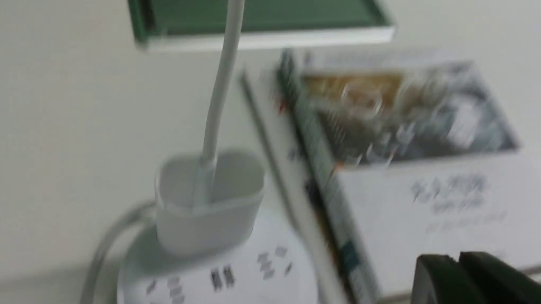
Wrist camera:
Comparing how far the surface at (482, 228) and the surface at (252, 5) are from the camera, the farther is the surface at (252, 5).
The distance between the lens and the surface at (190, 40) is 50.6cm.
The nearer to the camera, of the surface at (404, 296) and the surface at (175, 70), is the surface at (404, 296).
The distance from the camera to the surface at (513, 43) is 61.2cm.
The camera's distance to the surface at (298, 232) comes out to 38.4cm.
